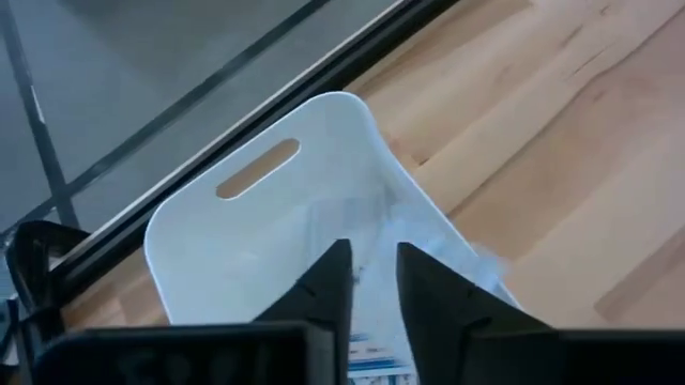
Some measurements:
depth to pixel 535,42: 26.6 centimeters
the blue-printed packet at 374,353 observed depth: 20.7 centimeters
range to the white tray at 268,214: 24.0 centimeters
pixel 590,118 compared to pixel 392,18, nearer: pixel 590,118
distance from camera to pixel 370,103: 28.0 centimeters
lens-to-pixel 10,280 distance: 26.7 centimeters
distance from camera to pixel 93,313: 27.2 centimeters
